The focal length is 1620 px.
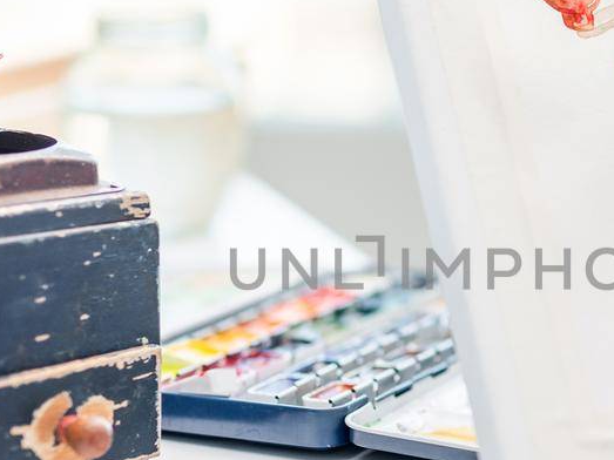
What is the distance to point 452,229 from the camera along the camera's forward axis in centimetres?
69

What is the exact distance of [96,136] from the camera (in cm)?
125

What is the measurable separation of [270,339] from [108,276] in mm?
218

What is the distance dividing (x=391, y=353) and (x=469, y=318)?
0.25 metres

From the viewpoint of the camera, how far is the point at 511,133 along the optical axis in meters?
0.73

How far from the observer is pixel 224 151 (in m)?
1.29

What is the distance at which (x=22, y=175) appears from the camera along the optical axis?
74 centimetres

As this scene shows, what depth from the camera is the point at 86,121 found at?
125cm

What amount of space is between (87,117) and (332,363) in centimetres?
43

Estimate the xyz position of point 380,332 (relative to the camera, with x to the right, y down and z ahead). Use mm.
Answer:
(44, 61, 966)

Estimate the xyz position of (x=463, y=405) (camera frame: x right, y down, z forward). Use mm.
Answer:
(82, 92, 845)

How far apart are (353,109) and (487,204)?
5.97 ft

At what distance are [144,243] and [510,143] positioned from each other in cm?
18

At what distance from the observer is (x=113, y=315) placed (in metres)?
0.76

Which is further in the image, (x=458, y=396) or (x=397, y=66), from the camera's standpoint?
(x=458, y=396)

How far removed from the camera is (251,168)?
2.52 metres

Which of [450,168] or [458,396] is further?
[458,396]

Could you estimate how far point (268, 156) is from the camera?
2519 millimetres

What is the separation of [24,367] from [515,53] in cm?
26

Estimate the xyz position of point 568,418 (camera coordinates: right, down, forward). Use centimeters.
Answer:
(11, 8, 67)
